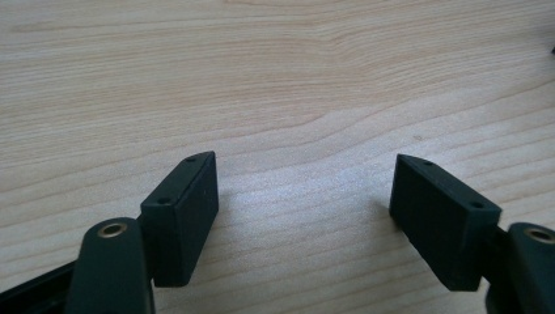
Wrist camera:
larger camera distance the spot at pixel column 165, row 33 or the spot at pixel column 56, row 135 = the spot at pixel column 165, row 33
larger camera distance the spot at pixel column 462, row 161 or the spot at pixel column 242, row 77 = the spot at pixel column 242, row 77
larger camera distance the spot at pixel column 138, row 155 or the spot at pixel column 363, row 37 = the spot at pixel column 363, row 37
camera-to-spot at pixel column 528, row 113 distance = 133 mm
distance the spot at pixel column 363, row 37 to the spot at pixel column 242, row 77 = 72 mm
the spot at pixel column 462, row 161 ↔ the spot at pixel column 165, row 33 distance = 163 mm
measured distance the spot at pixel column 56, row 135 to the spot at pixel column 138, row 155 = 40 mm
